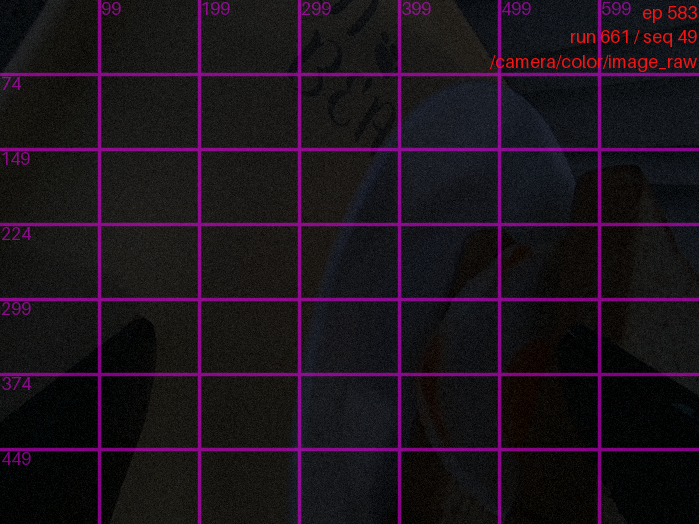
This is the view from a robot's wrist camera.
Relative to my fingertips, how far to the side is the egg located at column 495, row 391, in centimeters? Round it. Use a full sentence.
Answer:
The lateral move that lines the hand up with the egg located at column 495, row 391 is 5 cm right.
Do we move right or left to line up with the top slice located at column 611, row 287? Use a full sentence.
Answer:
Relative to the end effector, the top slice located at column 611, row 287 falls on the right.
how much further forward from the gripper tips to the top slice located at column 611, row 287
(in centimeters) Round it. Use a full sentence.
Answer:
Ignoring sideways offset, the top slice located at column 611, row 287 is ahead of the fingertips along the approach axis by 4 cm.
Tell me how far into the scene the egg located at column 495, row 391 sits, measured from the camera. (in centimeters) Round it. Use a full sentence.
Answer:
Judging by eye, the egg located at column 495, row 391 is 15 cm from the camera.
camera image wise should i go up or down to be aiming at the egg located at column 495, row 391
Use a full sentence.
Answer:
Seen from the hand camera, aiming at the egg located at column 495, row 391 calls for a shift down.
